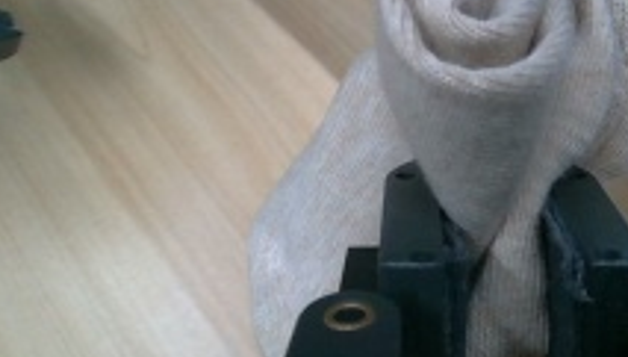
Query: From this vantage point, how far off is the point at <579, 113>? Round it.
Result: I'd say 8 cm.
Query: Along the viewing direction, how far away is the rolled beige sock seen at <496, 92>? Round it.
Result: I'd estimate 7 cm.
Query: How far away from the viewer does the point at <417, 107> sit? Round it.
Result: Estimated at 8 cm.
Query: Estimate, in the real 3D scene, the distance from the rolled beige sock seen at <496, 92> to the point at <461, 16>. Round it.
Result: It's about 1 cm.
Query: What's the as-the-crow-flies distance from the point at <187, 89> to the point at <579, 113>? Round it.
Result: approx 21 cm
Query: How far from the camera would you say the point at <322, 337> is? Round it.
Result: The depth is 6 cm.
